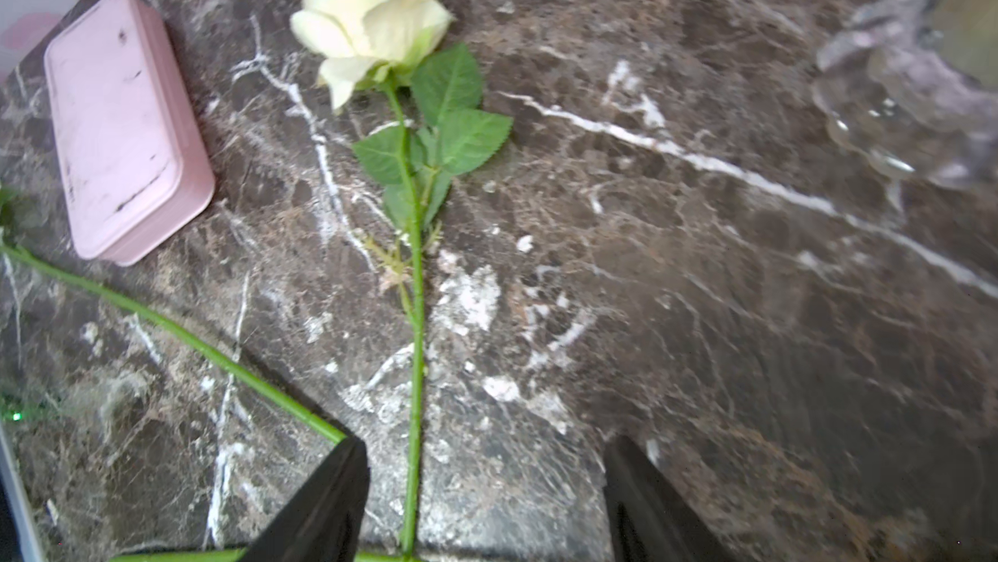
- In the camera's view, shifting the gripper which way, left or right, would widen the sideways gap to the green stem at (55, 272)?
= right
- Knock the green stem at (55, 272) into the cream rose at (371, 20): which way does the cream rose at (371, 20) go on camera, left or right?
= right
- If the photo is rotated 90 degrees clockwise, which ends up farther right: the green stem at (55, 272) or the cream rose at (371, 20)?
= the cream rose
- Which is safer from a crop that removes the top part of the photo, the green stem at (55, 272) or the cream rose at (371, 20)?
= the green stem
